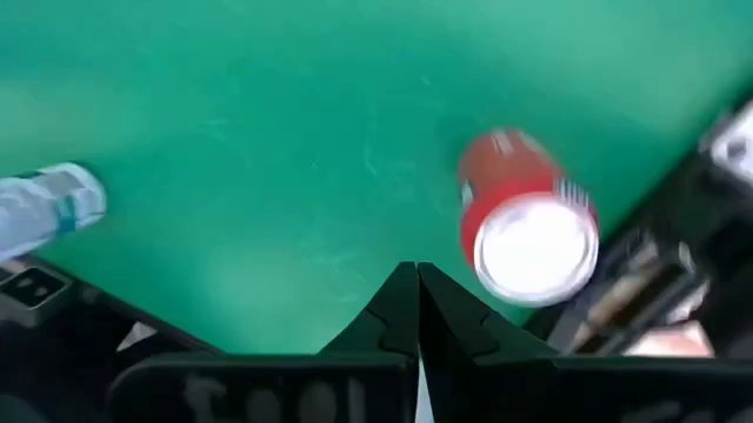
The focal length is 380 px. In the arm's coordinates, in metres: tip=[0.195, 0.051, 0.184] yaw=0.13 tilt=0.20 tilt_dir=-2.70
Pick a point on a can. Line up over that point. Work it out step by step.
Can: at (530, 229)
Where the gripper would land: (444, 136)
Error right in the picture ≈ 0.041 m
Error up in the picture ≈ -0.010 m
Picture right, in the arm's axes = (cos(yaw), sin(yaw)) = (cos(0.13), sin(0.13)) = (0.992, 0.130)
Picture up, in the arm's axes = (-sin(yaw), cos(yaw)) = (-0.130, 0.992)
Move = error right × picture right + error up × picture up = 0.041 × (0.992, 0.130) + (-0.010) × (-0.130, 0.992) = (0.042, -0.005) m
Target = tip + move = (0.195, 0.051) + (0.042, -0.005) = (0.237, 0.046) m
Distance to move = √(0.042² + (-0.005)²) = 0.042 m
Lined up to begin with (within 0.02 m)? 0.042 ≥ 0.02, so no
